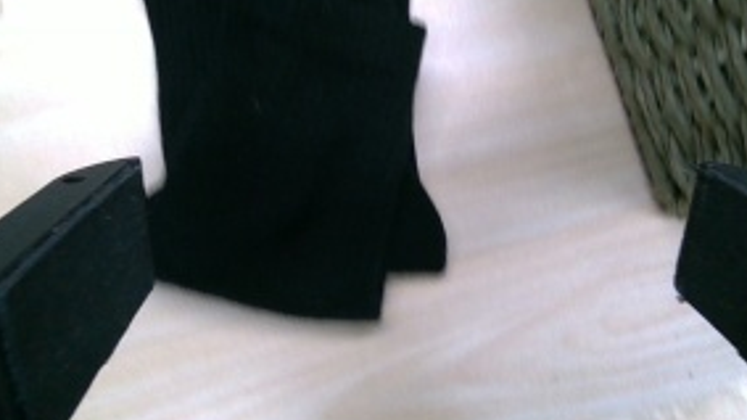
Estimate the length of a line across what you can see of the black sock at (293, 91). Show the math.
Real size ≈ 8.8 cm
Edge pixels: (159, 103), (414, 82)
Size in the image = √((414 − 159)² + (103 − 82)²) = 256 px
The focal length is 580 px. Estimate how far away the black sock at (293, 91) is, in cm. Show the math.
Distance from the camera = focal length × real size / size in the image = 580 × 8.8 / 256 = 19.9 cm
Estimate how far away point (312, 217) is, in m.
0.192
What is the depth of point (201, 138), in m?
0.194
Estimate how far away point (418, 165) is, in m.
0.197
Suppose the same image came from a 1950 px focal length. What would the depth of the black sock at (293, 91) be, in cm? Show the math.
Distance from the camera = focal length × real size / size in the image = 1950 × 8.8 / 256 = 67.0 cm
